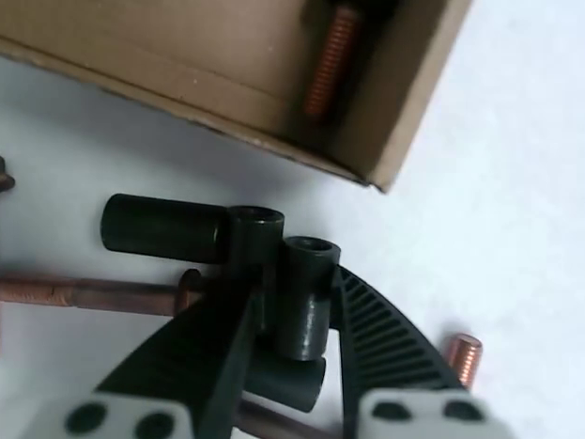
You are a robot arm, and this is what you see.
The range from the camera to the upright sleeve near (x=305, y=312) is 0.126m.
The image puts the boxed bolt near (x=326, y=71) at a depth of 0.122m.
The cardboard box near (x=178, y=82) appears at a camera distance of 0.132m.
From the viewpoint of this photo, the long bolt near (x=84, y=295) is 0.142m away.
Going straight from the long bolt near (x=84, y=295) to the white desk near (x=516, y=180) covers 0.142m.
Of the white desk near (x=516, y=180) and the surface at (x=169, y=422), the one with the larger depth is the white desk near (x=516, y=180).
